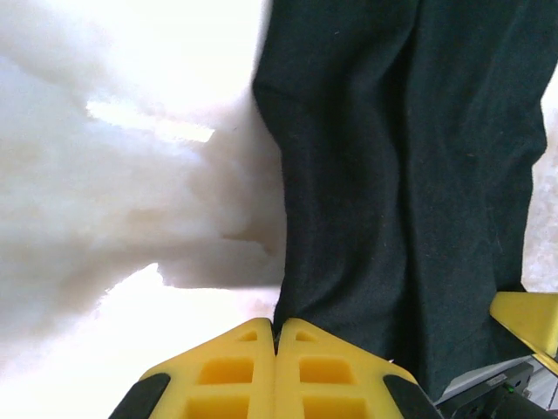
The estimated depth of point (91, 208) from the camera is 9.9 cm.
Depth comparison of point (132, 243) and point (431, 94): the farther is point (431, 94).
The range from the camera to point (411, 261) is 17.6 cm.
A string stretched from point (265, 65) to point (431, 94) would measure 9.0 cm.
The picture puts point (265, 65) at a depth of 11.7 cm.
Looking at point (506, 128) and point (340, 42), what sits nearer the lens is point (340, 42).
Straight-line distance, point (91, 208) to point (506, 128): 24.2 cm.
